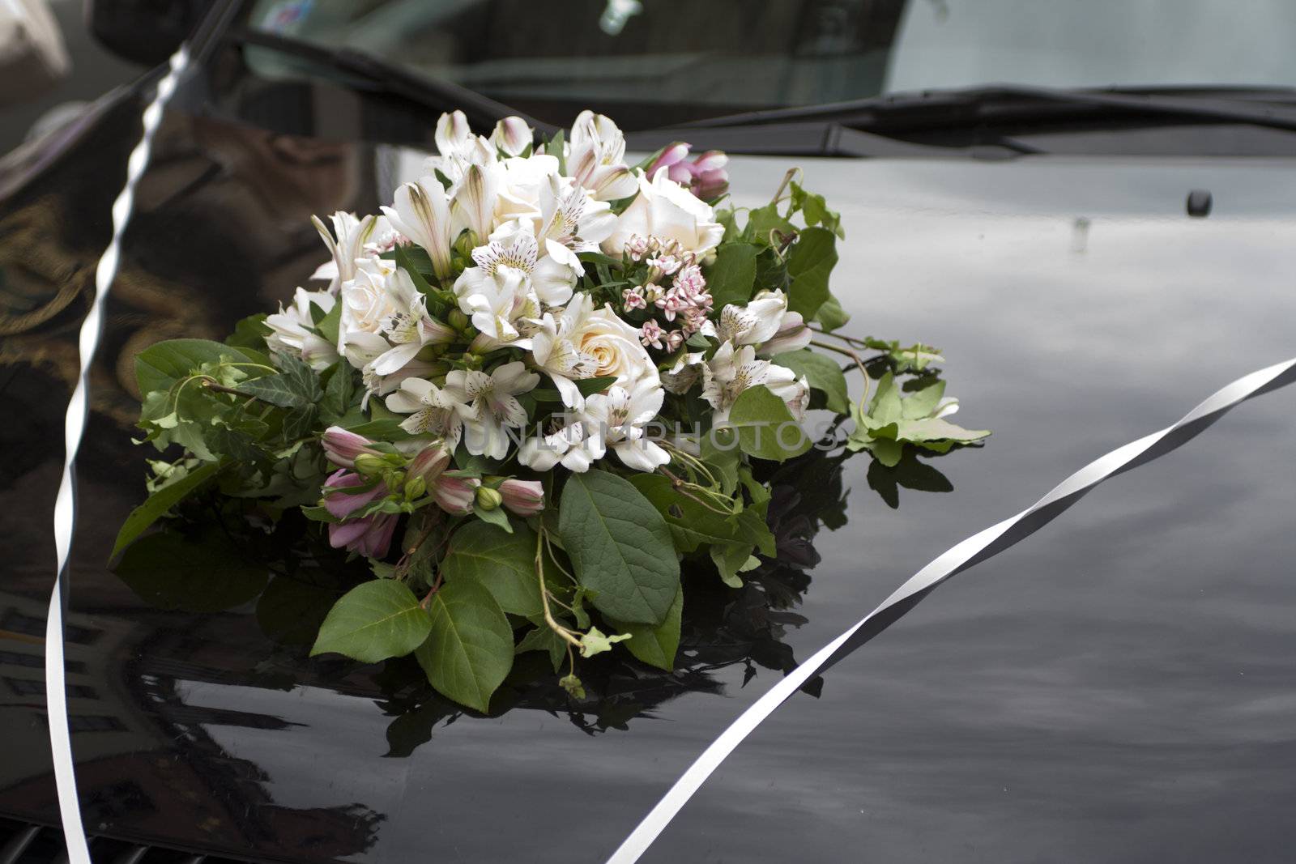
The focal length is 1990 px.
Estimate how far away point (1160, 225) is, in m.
1.377
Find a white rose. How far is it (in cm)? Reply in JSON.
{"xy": [667, 218], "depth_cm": 108.2}
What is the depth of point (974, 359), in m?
1.249
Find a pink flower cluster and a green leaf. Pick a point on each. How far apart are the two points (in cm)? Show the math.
Pink flower cluster: pixel (416, 478), depth ≈ 98.6 cm
Green leaf: pixel (619, 546), depth ≈ 101.3 cm
Offset in the image plane ≈ 10.6 cm
Depth offset = 101.3 − 98.6 = 2.7 cm
Distance = √(offset in the image plane² + depth offset²) = √(10.6² + 2.7²) = 10.9 cm
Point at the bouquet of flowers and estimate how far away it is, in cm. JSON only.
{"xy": [535, 397], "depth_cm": 102.4}
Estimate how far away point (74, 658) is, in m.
1.008
